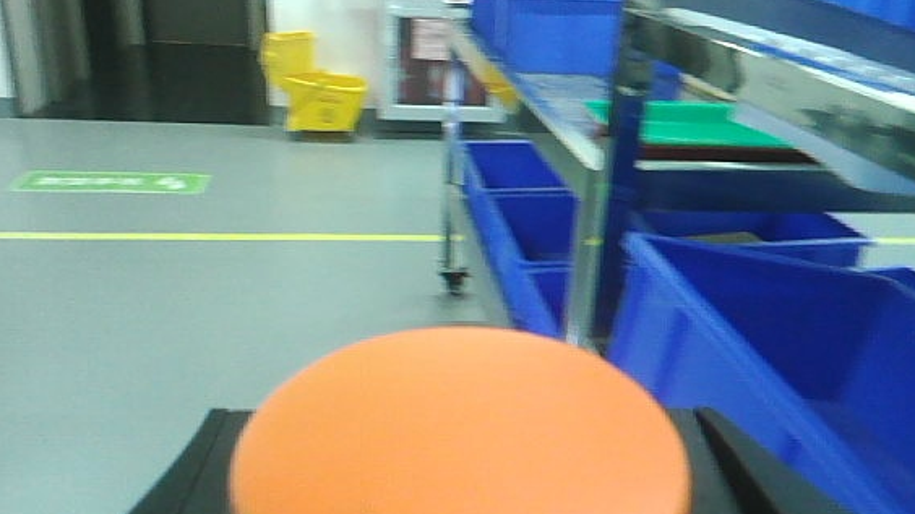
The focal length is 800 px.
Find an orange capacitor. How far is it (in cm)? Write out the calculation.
Position in the image: (461, 449)
Opposite edges: (231, 496), (690, 496)
Apparent span = 690 − 231 = 459 px
Physical span ≈ 4.6 cm
Depth = focal length × physical span / apparent span = 800 × 4.6 / 459 = 8.0 cm
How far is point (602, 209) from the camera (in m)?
0.964
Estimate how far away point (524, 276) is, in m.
1.539
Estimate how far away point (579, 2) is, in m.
1.641
